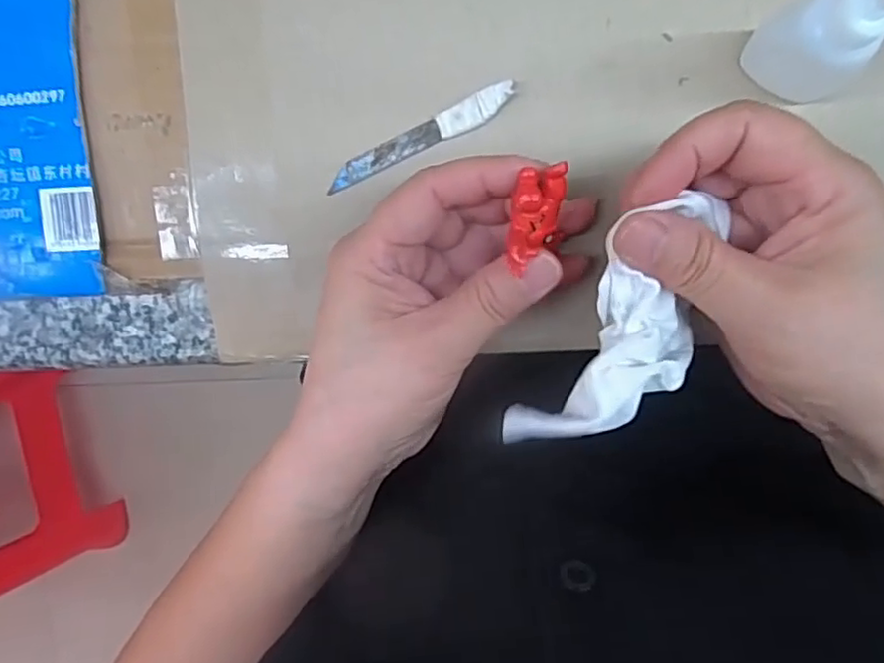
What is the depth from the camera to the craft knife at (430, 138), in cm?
25.5
